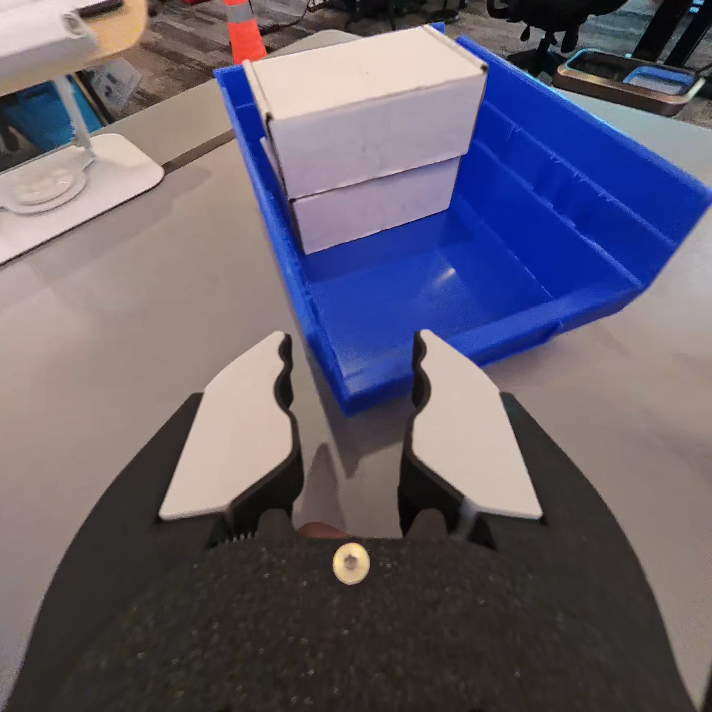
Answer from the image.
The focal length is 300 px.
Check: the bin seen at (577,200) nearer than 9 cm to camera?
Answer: No.
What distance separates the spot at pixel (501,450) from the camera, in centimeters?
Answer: 7.2 cm.
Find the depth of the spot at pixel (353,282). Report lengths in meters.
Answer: 0.262 m.
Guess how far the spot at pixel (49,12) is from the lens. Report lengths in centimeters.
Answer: 22.7 cm.
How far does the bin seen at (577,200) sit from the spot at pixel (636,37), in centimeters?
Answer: 327.8 cm.
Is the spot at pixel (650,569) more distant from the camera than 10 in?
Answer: No.
